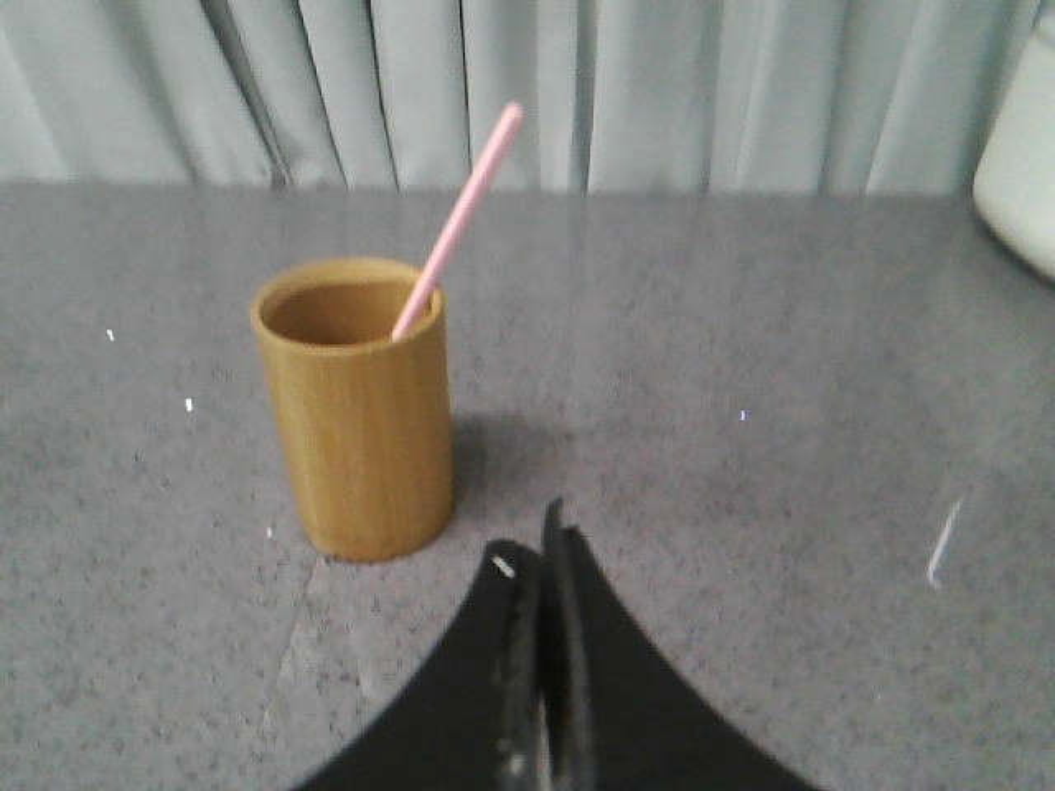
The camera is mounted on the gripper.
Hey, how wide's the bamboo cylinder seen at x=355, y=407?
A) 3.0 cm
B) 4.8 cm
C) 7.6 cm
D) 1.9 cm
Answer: C) 7.6 cm
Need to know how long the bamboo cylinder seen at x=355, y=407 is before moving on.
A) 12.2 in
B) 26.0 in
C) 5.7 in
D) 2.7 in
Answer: C) 5.7 in
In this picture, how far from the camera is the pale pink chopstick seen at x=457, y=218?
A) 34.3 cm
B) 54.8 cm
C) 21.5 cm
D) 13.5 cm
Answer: A) 34.3 cm
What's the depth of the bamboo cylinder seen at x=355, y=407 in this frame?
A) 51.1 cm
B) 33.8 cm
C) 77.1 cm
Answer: B) 33.8 cm
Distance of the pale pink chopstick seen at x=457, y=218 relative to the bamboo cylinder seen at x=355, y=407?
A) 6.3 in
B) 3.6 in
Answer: B) 3.6 in
